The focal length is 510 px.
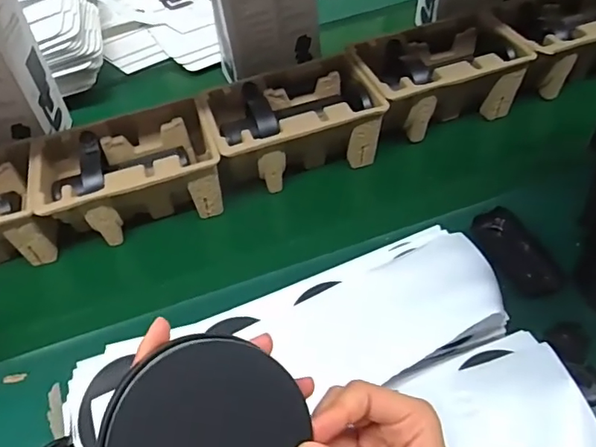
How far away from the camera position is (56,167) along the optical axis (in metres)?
0.656

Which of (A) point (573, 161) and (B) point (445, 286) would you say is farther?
(A) point (573, 161)

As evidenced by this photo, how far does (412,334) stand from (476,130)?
1.399ft

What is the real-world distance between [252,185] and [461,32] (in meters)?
0.389

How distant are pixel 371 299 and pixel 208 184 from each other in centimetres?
25.4

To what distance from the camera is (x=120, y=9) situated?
1029 millimetres

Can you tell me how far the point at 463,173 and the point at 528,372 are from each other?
394 mm

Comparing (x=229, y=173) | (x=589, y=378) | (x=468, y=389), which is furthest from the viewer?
(x=229, y=173)

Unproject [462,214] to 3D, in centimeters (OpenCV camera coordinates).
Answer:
(19.3, -1.3, 61.9)

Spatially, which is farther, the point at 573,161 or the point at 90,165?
the point at 573,161

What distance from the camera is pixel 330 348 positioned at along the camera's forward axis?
47.8cm

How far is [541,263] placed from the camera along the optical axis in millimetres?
588

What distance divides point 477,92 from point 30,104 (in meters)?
0.636

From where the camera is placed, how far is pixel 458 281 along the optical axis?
0.500m

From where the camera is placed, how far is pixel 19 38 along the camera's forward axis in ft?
2.188

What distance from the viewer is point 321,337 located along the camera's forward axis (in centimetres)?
48.6

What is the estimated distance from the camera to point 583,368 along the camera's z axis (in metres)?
0.525

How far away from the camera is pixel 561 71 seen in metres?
0.743

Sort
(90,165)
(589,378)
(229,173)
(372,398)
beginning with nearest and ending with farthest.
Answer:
(372,398)
(589,378)
(90,165)
(229,173)

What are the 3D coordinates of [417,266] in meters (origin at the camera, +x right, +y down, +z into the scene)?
(0.117, 0.041, 0.519)

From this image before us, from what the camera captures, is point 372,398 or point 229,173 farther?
point 229,173

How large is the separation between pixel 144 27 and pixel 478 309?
2.774 ft

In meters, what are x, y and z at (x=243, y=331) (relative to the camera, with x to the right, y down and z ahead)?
(-0.054, 0.102, 0.499)
